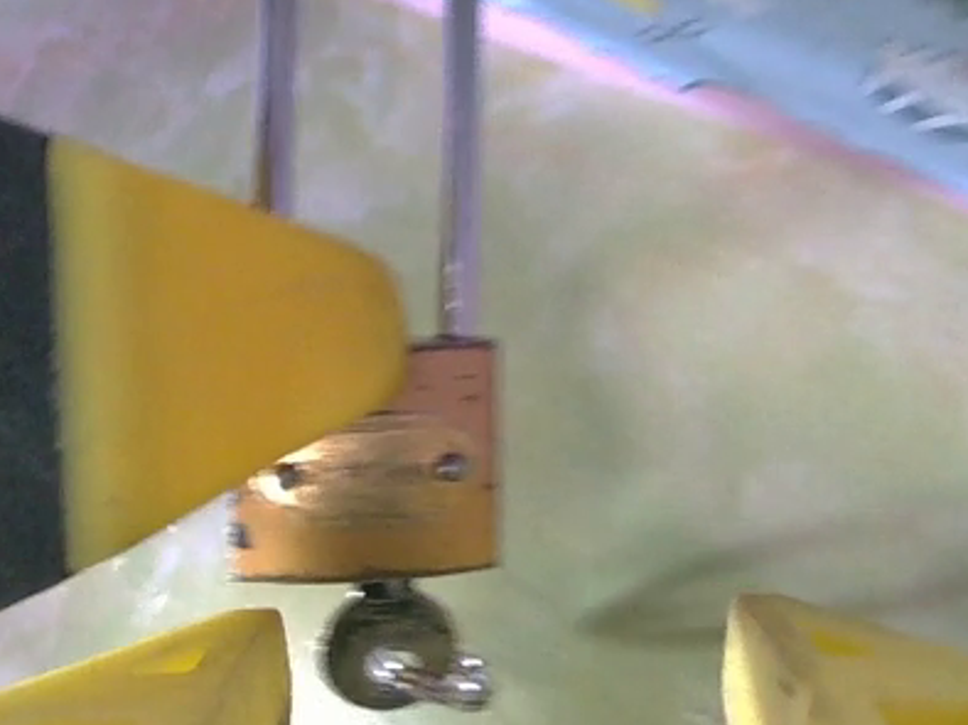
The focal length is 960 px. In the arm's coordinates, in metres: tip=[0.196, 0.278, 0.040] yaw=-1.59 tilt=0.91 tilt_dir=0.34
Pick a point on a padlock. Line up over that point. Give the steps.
Padlock: pixel (386, 505)
Going straight down, the gripper lands at: (605, 653)
Error right in the picture ≈ -0.011 m
Error up in the picture ≈ 0.015 m
Picture right, in the arm's axes = (cos(yaw), sin(yaw)) = (cos(-1.59), sin(-1.59)) = (-0.019, -1.000)
Picture up, in the arm's axes = (-sin(yaw), cos(yaw)) = (1.000, -0.019)
Move = error right · picture right + error up · picture up = -0.011 · (-0.019, -1.000) + 0.015 · (1.000, -0.019) = (0.015, 0.011) m
Target = tip + move = (0.196, 0.278) + (0.015, 0.011) = (0.211, 0.289) m
Distance to move = √(0.015² + 0.011²) = 0.019 m
Already lined up (within 0.02 m)? 0.019 < 0.02, so yes
